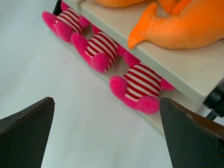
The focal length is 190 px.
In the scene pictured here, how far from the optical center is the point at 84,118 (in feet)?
1.48

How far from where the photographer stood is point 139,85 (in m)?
0.38

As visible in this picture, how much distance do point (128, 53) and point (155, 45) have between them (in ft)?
0.53

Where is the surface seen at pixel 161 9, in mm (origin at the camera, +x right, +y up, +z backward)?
(71, 107, -268)

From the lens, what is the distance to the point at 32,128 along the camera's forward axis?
108mm

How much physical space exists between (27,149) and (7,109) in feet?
1.45

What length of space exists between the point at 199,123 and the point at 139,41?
0.541ft

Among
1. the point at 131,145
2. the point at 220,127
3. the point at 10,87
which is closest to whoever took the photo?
the point at 220,127

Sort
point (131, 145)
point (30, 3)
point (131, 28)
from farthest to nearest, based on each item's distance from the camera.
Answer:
point (30, 3) > point (131, 145) > point (131, 28)

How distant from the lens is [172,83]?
0.758 ft

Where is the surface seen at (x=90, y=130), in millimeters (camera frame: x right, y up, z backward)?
(-47, -105, -435)

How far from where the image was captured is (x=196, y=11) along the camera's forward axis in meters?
0.20

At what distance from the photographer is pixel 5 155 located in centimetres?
8.1

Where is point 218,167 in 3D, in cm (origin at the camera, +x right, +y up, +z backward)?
(3.9, -3.1, -7.1)

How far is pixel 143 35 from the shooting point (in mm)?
236

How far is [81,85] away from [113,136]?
0.15 m

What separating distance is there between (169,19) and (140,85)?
0.18m

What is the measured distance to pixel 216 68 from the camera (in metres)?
0.22

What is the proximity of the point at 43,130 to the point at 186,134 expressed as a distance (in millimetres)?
87

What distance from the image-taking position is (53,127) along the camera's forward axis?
44.9 cm

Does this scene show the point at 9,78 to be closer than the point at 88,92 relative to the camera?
No

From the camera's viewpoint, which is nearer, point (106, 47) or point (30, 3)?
point (106, 47)

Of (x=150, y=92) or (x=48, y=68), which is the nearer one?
(x=150, y=92)
